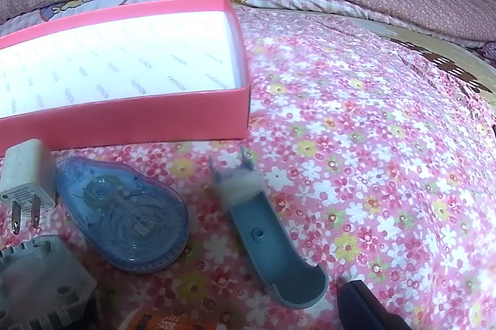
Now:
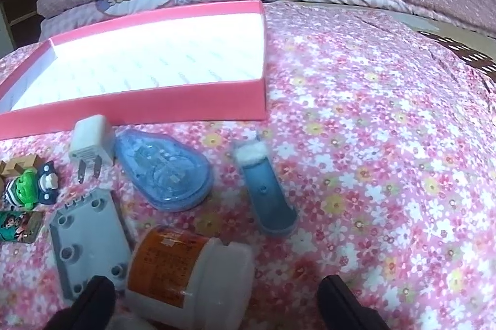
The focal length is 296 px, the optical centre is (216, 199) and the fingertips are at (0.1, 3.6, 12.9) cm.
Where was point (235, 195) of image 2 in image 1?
[222, 244]
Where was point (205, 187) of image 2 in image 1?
[182, 237]
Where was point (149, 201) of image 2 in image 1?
[108, 259]
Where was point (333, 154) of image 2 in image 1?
[334, 180]
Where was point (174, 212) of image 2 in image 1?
[144, 274]
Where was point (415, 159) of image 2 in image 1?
[420, 180]
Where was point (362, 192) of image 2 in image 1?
[374, 228]
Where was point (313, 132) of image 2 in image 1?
[305, 153]
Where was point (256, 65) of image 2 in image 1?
[226, 70]
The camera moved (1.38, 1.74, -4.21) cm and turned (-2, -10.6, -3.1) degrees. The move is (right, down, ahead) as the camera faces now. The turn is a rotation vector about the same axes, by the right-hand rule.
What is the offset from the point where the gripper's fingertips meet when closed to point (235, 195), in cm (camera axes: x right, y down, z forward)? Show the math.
Match in image 1: (222, 244)
Lens distortion: small
Without the rotation = (222, 244) rotated by (2, 10.6, 3.1) degrees = (275, 236)
Parallax in y = 236 - 195 = 41 px
Pixels from centre = 236 - 199 = 37 px
Depth = (focal length * move down - pixels from centre * move ahead) / parallax = (296 * 1.74 - 37 * (-4.21)) / 41 = (515.04 - (-155.77)) / 41 = 670.81 / 41 = 16.4 cm
Right of the camera = (x - centre x) * depth / focal length = (235 - 216) * 16.4 / 296 = 1.1 cm
Down from the camera = (y - centre y) * depth / focal length = (195 - 199) * 16.4 / 296 = -0.2 cm
From the fingertips = (right, down, depth) - fingertips = (1.1, -0.2, 16.4) - (0.1, 3.6, 12.9) = (1.0, -3.8, 3.5) cm
Would the fingertips close on that exact spot? no
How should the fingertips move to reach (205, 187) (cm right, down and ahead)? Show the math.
Match in image 1: (182, 237)
Lens distortion: small
Without the rotation = (182, 237) rotated by (2, 10.6, 3.1) degrees = (235, 226)
Parallax in y = 226 - 187 = 39 px
Pixels from centre = 226 - 199 = 27 px
Depth = (focal length * move down - pixels from centre * move ahead) / parallax = (296 * 1.74 - 27 * (-4.21)) / 39 = (515.04 - (-113.67)) / 39 = 628.71 / 39 = 16.1 cm
Right of the camera = (x - centre x) * depth / focal length = (205 - 216) * 16.1 / 296 = -0.6 cm
Down from the camera = (y - centre y) * depth / focal length = (187 - 199) * 16.1 / 296 = -0.7 cm
From the fingertips = (right, down, depth) - fingertips = (-0.6, -0.7, 16.1) - (0.1, 3.6, 12.9) = (-0.7, -4.3, 3.2) cm
Would the fingertips close on that exact spot? no
